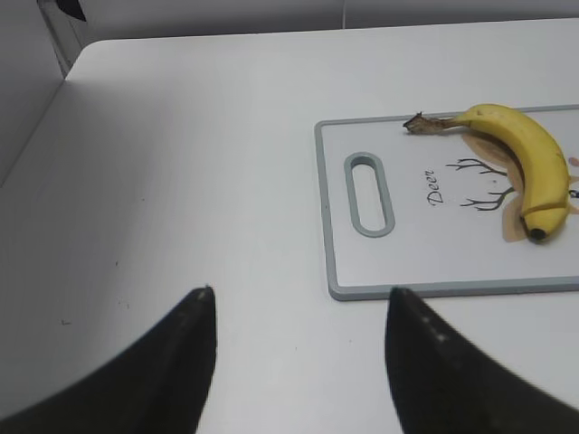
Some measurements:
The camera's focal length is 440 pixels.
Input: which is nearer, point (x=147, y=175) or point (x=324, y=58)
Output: point (x=147, y=175)
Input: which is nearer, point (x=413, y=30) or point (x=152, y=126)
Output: point (x=152, y=126)
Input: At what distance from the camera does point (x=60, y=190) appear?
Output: ~47.5 cm
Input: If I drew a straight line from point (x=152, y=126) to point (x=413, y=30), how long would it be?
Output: ~39.2 cm
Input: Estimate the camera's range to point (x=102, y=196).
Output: ~46.6 cm
